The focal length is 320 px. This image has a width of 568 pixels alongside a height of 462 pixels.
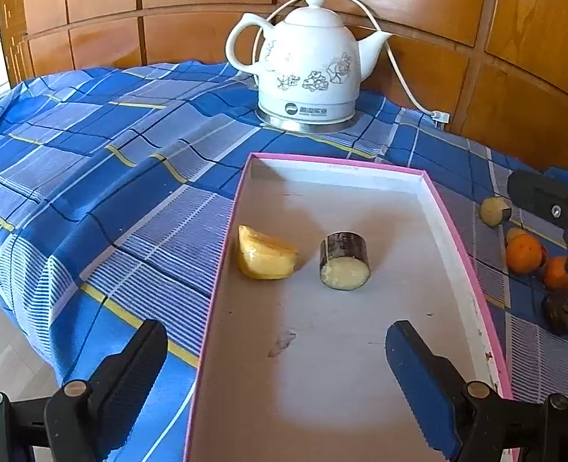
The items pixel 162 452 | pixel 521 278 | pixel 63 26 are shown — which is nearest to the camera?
pixel 162 452

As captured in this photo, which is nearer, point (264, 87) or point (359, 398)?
point (359, 398)

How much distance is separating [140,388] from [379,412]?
0.481ft

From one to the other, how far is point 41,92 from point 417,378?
879 mm

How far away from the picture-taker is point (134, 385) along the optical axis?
0.257 feet

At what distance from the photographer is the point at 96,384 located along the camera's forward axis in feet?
0.226

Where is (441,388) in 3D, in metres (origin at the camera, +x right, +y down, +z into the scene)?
(0.044, 0.043, 0.072)

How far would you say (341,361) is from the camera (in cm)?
19.1

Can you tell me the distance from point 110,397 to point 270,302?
6.29 inches

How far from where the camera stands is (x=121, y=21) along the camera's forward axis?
64.2cm

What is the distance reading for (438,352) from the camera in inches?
7.71

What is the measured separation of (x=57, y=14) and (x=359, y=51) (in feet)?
3.422

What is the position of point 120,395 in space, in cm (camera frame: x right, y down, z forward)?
(-4.4, 4.5, 7.0)

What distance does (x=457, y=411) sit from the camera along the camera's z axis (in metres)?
0.063

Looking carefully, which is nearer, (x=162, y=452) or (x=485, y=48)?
(x=162, y=452)

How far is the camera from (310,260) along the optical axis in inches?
9.96

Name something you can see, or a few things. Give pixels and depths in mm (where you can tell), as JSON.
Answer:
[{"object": "yellow fruit wedge", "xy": [265, 260], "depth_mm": 221}, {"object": "pink-rimmed shallow box", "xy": [459, 237]}, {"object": "white kettle", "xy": [307, 76], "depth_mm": 375}]

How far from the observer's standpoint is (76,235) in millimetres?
226
